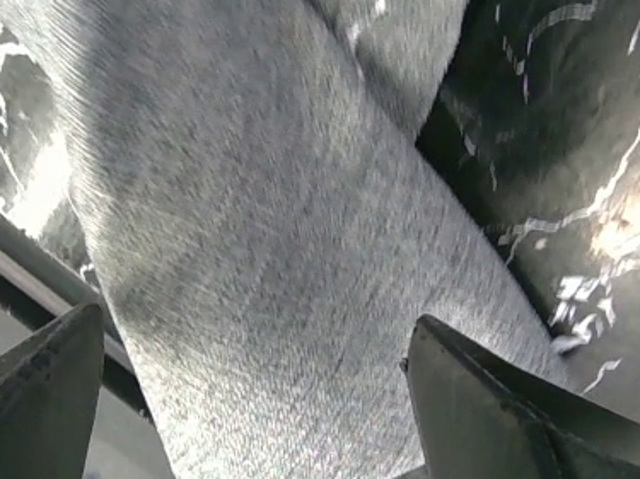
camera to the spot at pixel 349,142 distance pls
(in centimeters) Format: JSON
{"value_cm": 14.8}
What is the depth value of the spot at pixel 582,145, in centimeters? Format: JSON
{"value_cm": 15.6}
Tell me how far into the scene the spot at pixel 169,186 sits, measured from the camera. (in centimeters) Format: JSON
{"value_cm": 13.5}
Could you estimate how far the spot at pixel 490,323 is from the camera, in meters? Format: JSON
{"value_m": 0.171}
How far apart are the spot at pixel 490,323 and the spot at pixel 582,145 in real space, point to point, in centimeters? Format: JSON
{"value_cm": 4.7}
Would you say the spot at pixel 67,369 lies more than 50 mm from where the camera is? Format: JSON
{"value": true}
